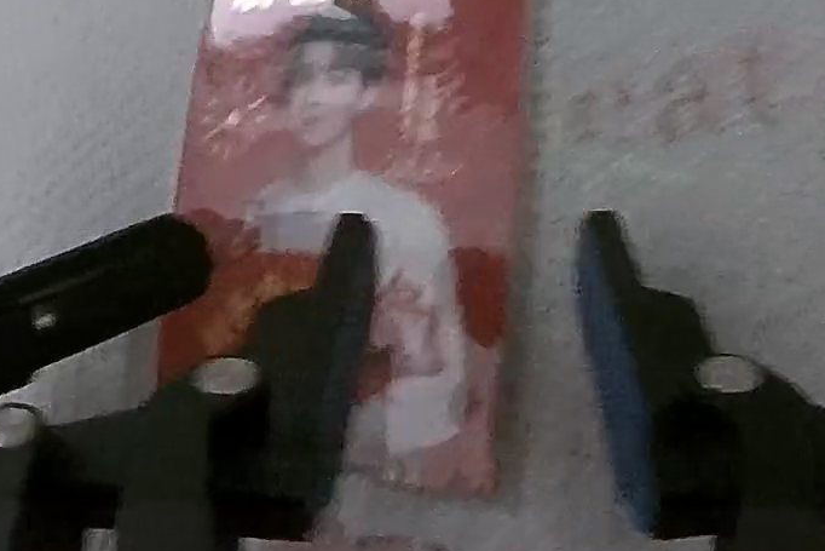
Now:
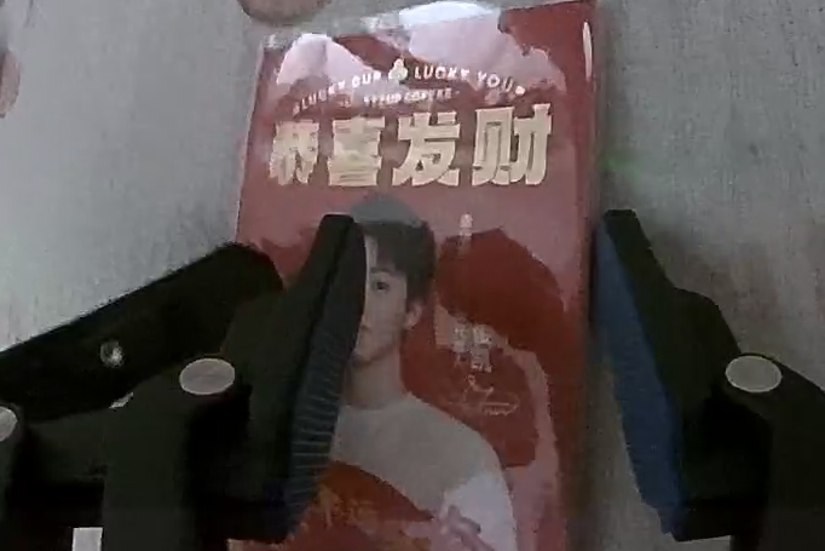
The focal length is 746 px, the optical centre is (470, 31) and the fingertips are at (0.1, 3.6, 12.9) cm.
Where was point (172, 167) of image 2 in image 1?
[145, 9]
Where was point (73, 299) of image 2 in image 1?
[14, 142]
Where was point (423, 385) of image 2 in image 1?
[372, 161]
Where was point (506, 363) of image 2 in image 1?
[450, 130]
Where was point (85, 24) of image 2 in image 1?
out of view
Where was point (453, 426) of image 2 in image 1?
[398, 194]
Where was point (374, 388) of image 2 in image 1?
[324, 171]
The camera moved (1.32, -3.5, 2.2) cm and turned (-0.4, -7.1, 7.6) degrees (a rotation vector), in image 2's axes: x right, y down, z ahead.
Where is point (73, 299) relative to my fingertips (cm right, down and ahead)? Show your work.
Same point in image 1: (14, 142)
Lens distortion: too large to triangulate
Depth ≈ 20.5 cm
Right of the camera ≈ -12.9 cm
Down from the camera ≈ 8.7 cm
Offset = (right, down, depth) − fingertips = (-12.9, 8.7, 20.5) − (0.1, 3.6, 12.9) = (-13.0, 5.1, 7.6) cm
Would closing now pinch that exact spot? no
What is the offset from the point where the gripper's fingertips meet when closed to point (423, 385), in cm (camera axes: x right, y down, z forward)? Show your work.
Same point in image 1: (372, 161)
Lens distortion: too large to triangulate
Depth ≈ 12.2 cm
Right of the camera ≈ -0.8 cm
Down from the camera ≈ 6.3 cm
Offset = (right, down, depth) − fingertips = (-0.8, 6.3, 12.2) − (0.1, 3.6, 12.9) = (-0.9, 2.7, -0.7) cm
Would closing now pinch that exact spot? no
